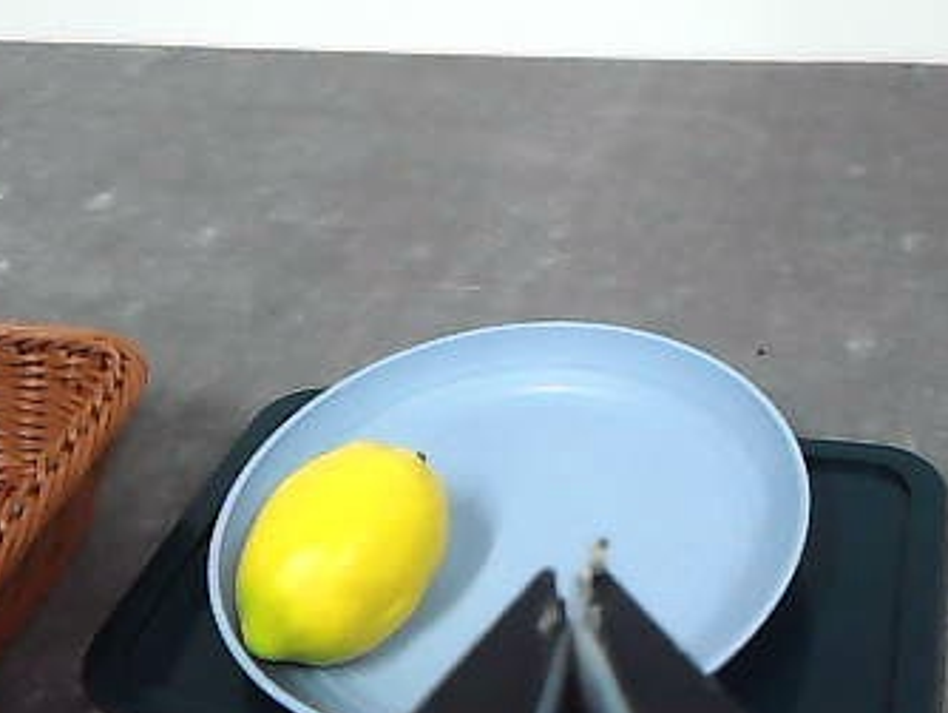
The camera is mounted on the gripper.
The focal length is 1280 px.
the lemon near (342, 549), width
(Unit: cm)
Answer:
approx. 6 cm
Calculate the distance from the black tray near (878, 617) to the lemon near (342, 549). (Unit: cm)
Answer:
approx. 17 cm
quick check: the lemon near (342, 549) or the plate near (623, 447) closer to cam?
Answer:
the lemon
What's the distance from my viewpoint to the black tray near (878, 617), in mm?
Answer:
approx. 406 mm
